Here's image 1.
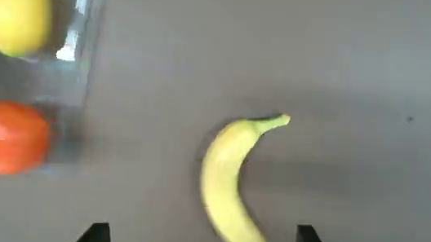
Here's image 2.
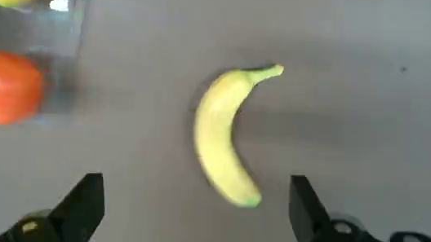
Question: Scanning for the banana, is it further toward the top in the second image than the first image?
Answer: yes

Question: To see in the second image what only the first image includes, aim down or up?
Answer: up

